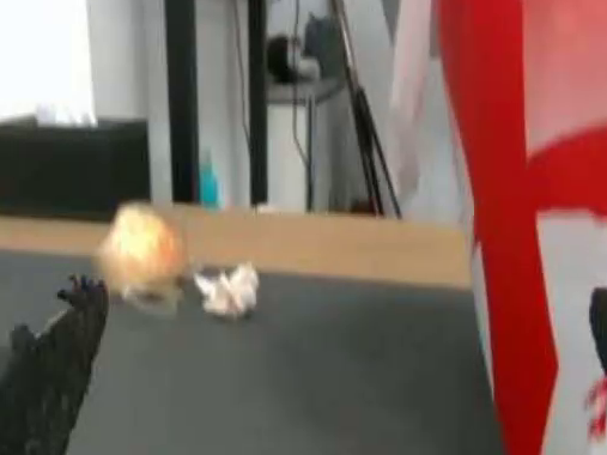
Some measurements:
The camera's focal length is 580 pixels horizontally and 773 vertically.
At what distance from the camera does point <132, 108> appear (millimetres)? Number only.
1068
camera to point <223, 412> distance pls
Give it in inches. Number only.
15.1
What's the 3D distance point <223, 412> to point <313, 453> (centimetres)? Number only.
7.1
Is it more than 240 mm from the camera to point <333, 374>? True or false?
True
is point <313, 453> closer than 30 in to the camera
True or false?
True
